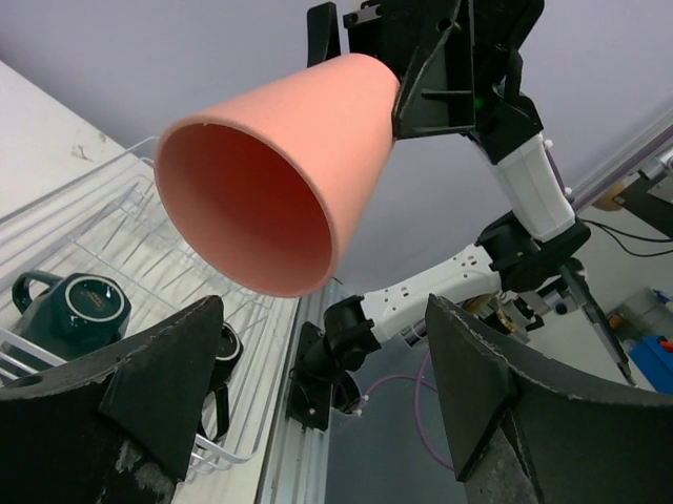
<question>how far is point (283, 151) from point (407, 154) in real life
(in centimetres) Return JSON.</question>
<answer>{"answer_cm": 68}</answer>
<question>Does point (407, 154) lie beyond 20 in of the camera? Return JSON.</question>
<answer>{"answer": true}</answer>
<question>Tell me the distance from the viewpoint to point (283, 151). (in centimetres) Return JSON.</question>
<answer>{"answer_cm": 14}</answer>
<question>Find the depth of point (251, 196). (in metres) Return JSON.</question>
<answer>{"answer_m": 0.22}</answer>
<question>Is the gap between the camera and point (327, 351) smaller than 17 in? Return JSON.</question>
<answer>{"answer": false}</answer>
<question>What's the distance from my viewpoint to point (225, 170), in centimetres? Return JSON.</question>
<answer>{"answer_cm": 21}</answer>
